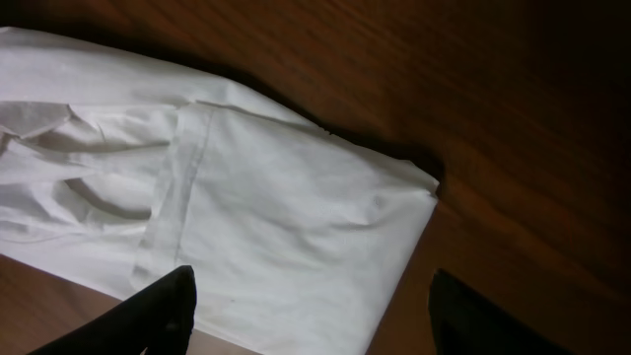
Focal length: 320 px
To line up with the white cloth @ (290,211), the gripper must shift left.
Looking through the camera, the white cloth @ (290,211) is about 0.249 m away.
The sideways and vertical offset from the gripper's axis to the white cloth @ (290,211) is 0.018 m left and 0.057 m down.
